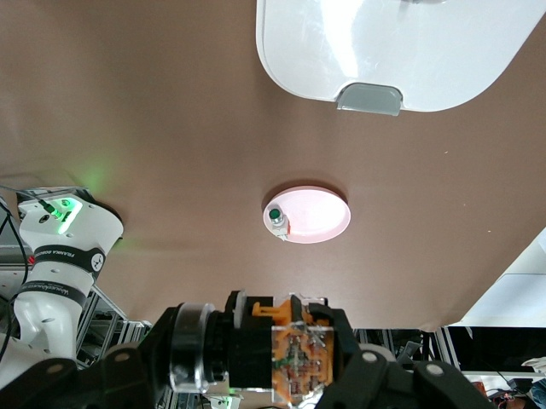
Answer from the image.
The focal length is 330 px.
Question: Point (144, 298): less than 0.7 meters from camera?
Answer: no

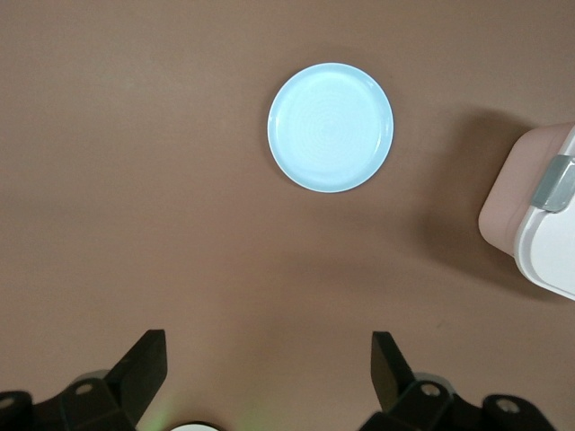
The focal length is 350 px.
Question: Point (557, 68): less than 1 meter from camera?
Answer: yes

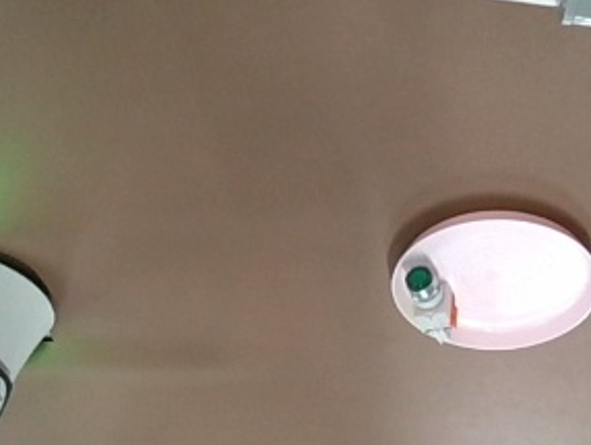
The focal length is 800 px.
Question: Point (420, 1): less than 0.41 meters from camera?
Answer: no

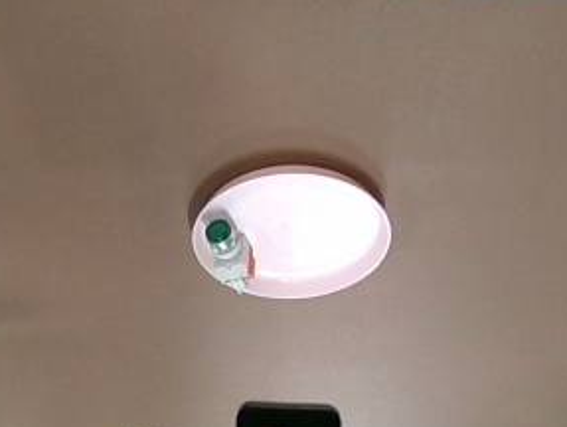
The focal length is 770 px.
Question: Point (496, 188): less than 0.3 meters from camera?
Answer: no

